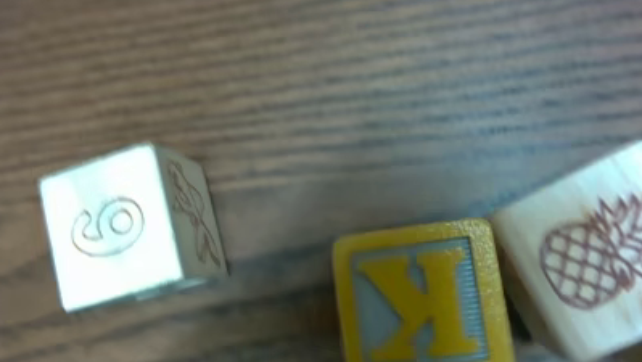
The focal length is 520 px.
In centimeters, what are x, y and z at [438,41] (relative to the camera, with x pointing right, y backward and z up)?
(2.9, -13.5, 3.4)

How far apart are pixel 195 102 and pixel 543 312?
9.9cm

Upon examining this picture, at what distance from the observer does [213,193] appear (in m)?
0.138

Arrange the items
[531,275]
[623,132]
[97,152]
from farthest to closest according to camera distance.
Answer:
[97,152], [623,132], [531,275]

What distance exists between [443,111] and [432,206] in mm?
23

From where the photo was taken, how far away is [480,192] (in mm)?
127

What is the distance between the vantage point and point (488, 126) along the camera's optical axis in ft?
0.424

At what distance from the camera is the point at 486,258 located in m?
0.096

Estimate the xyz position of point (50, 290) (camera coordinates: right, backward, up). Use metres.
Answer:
(-0.077, -0.141, -0.031)

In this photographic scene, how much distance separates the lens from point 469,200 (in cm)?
12.7

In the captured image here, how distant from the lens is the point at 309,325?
12.8 centimetres

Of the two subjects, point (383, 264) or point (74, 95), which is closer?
point (383, 264)

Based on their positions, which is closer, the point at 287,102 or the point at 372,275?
the point at 372,275

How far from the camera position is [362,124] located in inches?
5.28

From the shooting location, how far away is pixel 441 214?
128 mm

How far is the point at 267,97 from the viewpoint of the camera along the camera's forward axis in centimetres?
13.9

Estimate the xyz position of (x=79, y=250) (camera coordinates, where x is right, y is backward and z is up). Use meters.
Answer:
(-0.052, -0.108, -0.015)

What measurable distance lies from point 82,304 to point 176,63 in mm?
71

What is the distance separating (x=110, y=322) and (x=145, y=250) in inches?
1.76

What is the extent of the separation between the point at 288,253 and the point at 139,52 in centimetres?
7.2

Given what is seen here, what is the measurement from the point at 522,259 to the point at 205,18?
4.06 inches

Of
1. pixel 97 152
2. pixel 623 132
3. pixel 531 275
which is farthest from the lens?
pixel 97 152

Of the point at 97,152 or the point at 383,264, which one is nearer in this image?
the point at 383,264
